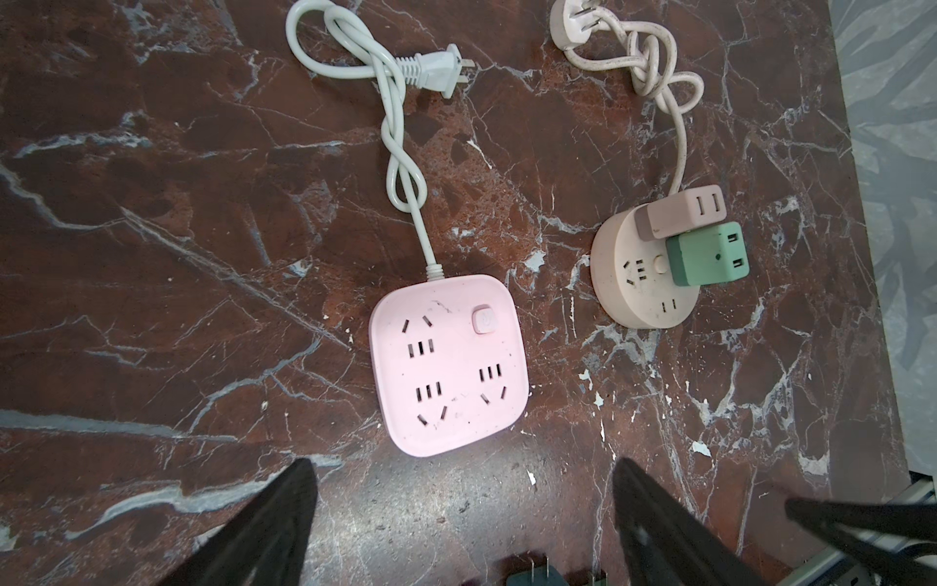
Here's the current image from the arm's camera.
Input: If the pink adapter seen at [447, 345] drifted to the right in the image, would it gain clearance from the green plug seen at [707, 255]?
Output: No
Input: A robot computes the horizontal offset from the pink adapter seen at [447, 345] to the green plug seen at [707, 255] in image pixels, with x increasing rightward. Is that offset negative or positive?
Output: Positive
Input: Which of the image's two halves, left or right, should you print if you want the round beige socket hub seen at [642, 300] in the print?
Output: Right
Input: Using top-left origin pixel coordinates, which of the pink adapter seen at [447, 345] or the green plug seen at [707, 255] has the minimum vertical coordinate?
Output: The green plug
